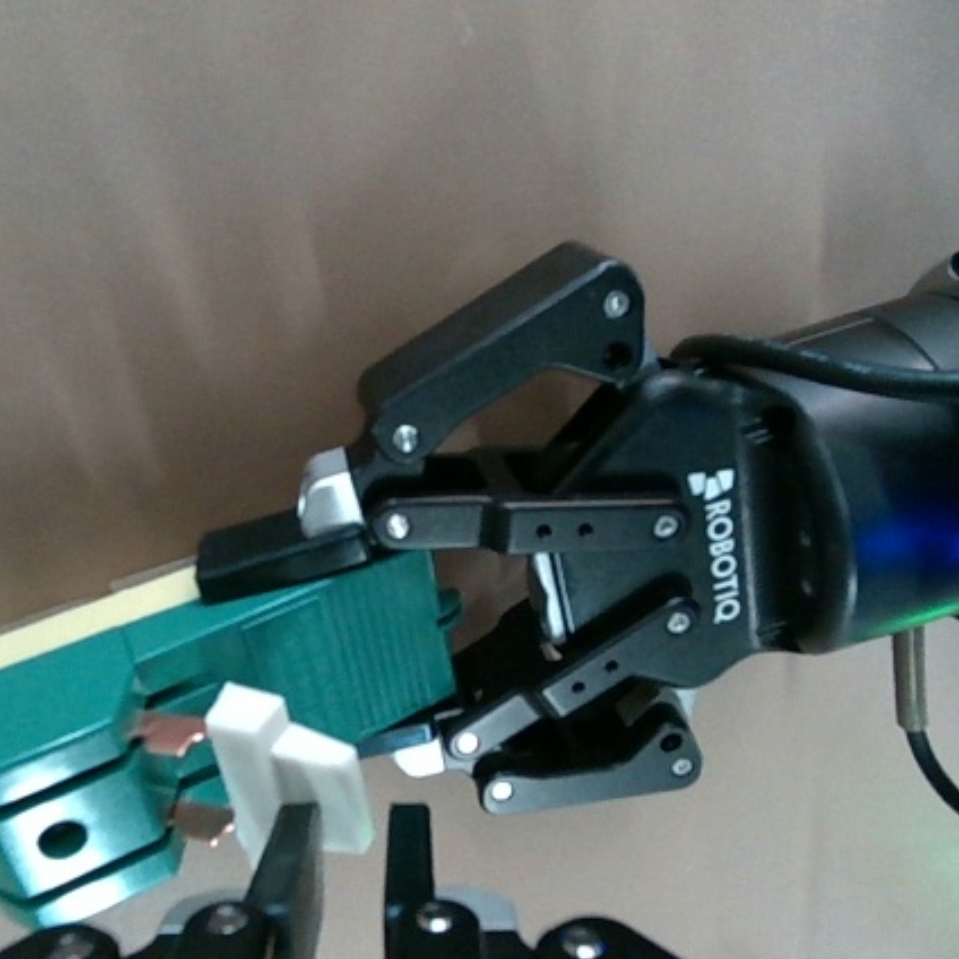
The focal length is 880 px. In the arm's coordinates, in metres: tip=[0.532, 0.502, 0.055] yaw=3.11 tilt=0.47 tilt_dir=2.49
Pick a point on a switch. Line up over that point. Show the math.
Switch: at (136, 702)
Where the gripper would land: (354, 864)
Error right in the picture ≈ -0.032 m
Error up in the picture ≈ 0.026 m
Picture right, in the arm's axes = (cos(yaw), sin(yaw)) = (cos(3.11), sin(3.11)) = (-1.000, 0.032)
Picture up, in the arm's axes = (-sin(yaw), cos(yaw)) = (-0.032, -1.000)
Move = error right × picture right + error up × picture up = -0.032 × (-1.000, 0.032) + 0.026 × (-0.032, -1.000) = (0.031, -0.027) m
Goal = tip + move = (0.532, 0.502) + (0.031, -0.027) = (0.563, 0.475) m
Length of the move = √(0.031² + (-0.027)²) = 0.041 m
Lined up already (within 0.02 m)? 0.041 ≥ 0.02, so no
